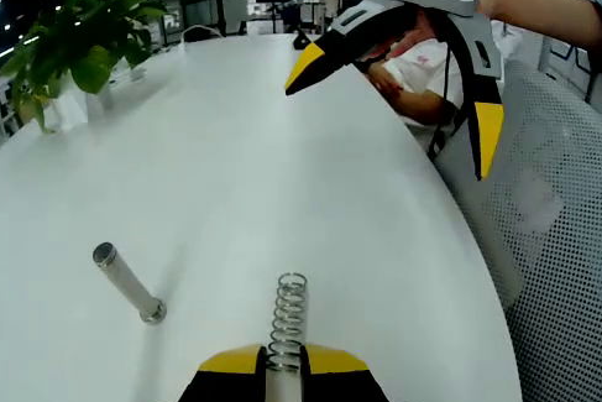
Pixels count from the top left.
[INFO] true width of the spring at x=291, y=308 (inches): 0.7
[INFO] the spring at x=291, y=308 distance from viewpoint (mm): 139
